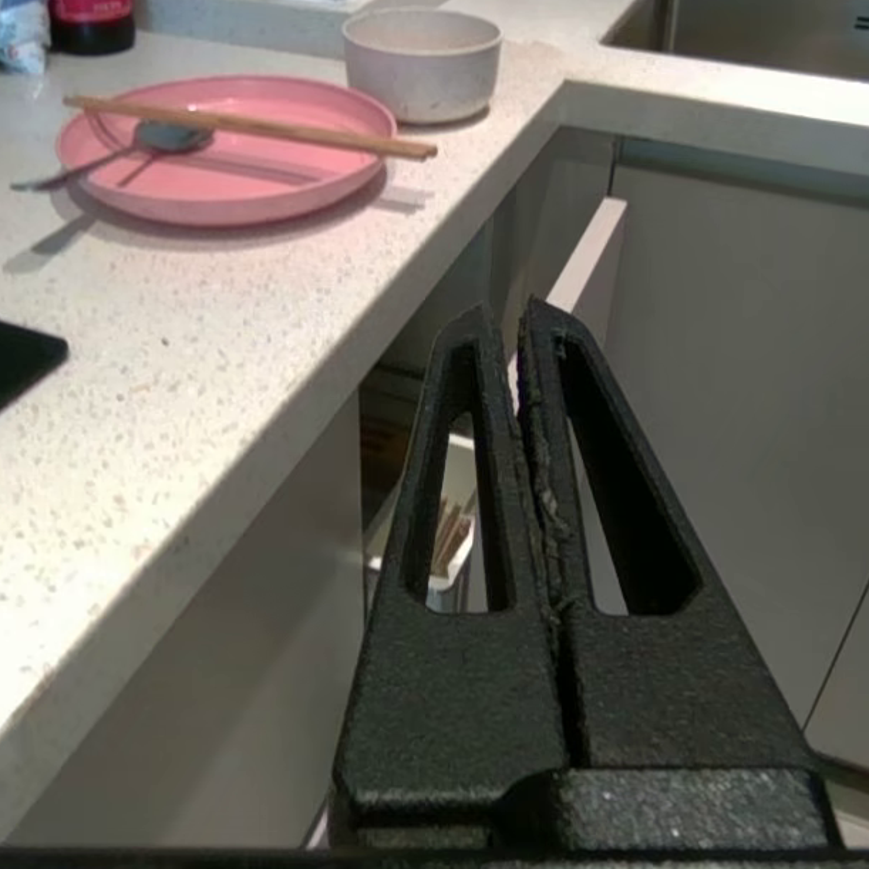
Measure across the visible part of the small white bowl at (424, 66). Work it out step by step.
True size ~ 10.5 cm
Edge pixels: (346, 66), (498, 66)
Size in the image = 498 - 346 = 152 px
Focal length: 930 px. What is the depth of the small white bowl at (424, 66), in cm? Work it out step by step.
Depth = focal length * true size / size in the image = 930 * 10.5 / 152 = 64.2 cm
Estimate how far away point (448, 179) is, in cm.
58.2
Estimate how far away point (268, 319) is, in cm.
44.4
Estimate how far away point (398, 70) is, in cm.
61.9
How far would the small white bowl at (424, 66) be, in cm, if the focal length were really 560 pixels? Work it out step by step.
Depth = focal length * true size / size in the image = 560 * 10.5 / 152 = 38.7 cm
